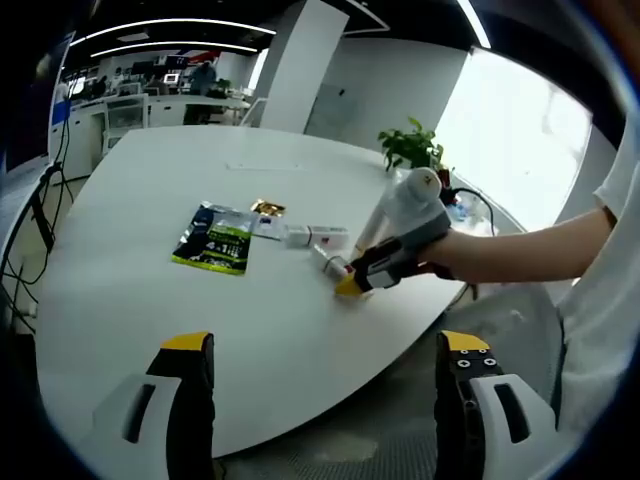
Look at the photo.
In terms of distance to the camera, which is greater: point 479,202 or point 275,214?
Point 479,202
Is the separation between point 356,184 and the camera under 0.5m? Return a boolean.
False
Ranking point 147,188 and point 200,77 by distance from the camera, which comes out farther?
Point 200,77
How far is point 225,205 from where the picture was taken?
0.391m
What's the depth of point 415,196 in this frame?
0.197m
